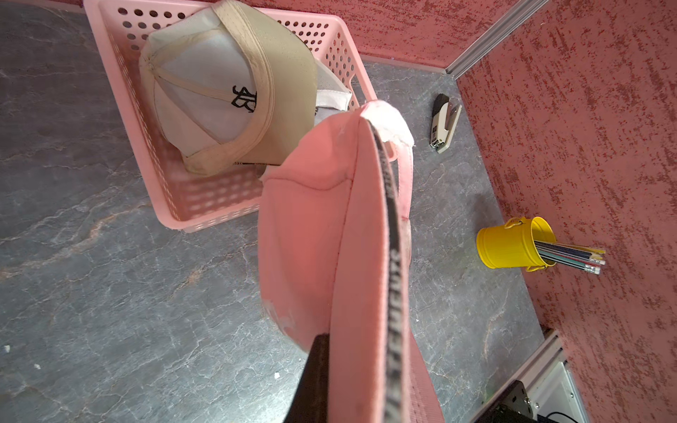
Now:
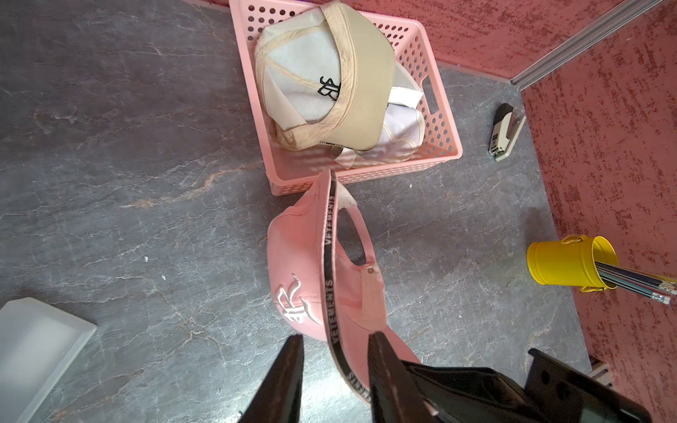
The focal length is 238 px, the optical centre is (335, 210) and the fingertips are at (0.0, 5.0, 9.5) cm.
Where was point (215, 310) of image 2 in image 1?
[119, 388]
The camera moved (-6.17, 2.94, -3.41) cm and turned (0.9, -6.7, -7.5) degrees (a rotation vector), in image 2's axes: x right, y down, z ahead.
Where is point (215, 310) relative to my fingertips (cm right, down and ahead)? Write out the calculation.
In image 1: (119, 388)
Lens distortion: small
With the camera's turn undone = (119, 388) rotated by (-0.9, 6.7, 7.5) degrees = (144, 351)
Shift in x = 144 - 215 = -71 px
Pixels from centre = 144 - 335 = -191 px
Depth = (focal length × move right - pixels from centre × move ahead) / shift = (238 × (-6.17) - (-191) × (-3.41)) / (-71) = (-1468.46 - 651.31) / (-71) = -2119.77 / (-71) = 29.9 cm
Right of the camera ≈ -15.2 cm
Down from the camera ≈ 11.8 cm
From the fingertips = (right, down, depth) - fingertips = (-15.2, 11.8, 29.9) - (0.0, 5.0, 9.5) = (-15.2, 6.8, 20.4) cm
If I closed now, would that point be between the fingertips? no
